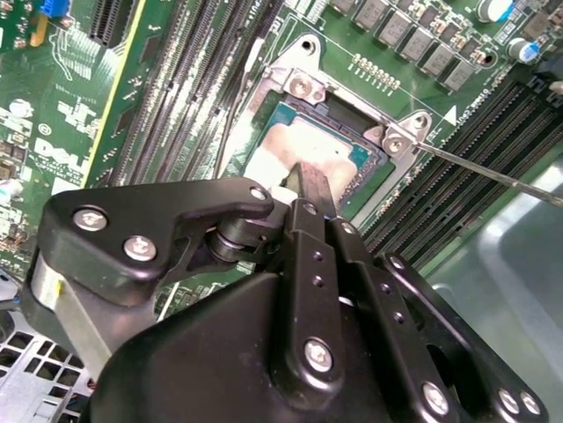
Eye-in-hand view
**Question:** Between point (347,204) and point (225,81), which is nearer the lens?
**Answer:** point (225,81)

**Question:** please estimate depth for point (252,42)
(Unit: m) Roughly is fine. Just the number.
**Answer:** 0.13

**Question:** How far does the camera sit from the cpu at (298,145)? (Unit: m) Roughly is fine. Just the number.
**Answer:** 0.15

**Question:** Camera-wise, point (230,320) or the metal-framed socket at (303,84), which is closer?
**Answer:** point (230,320)

**Question:** Say which is nearer to the lens: point (82,398) or point (397,281).
**Answer:** point (397,281)

**Question:** From this vantage point, how far off is point (307,258)? (Unit: m) Roughly is fine. Just the number.
**Answer:** 0.09

**Question:** How far is it from the metal-framed socket at (303,84) over to point (307,258)? (Unit: m) Roughly is fine. Just the number.
**Answer:** 0.07

